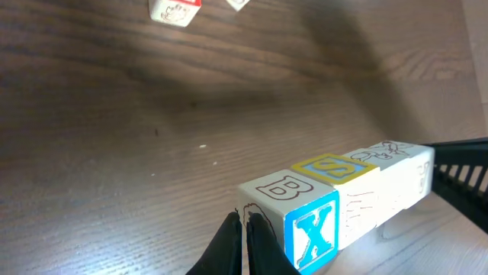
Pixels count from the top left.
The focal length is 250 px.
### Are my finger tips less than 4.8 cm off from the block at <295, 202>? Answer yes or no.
Yes

